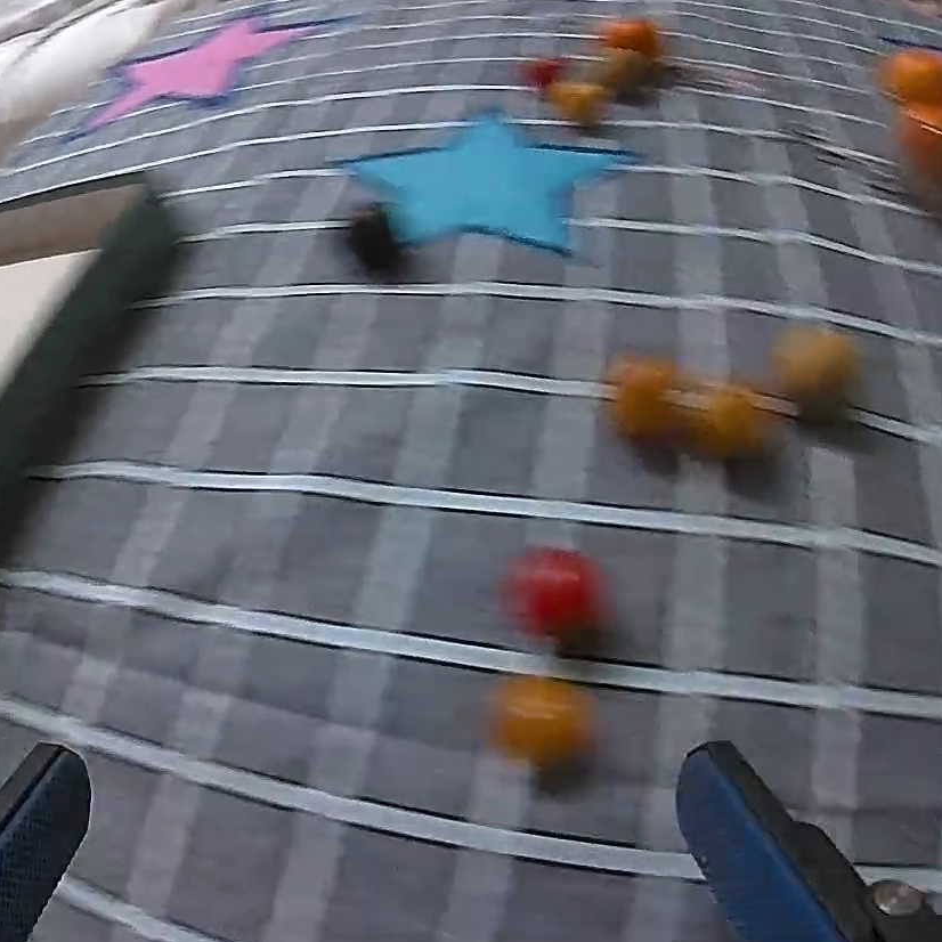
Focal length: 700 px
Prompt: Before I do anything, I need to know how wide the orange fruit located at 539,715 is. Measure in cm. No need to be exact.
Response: Around 2 centimeters, I'd say.

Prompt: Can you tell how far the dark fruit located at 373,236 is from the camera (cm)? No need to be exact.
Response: 23 centimeters or so.

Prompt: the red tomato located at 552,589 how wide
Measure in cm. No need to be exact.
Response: Something like 2 centimeters.

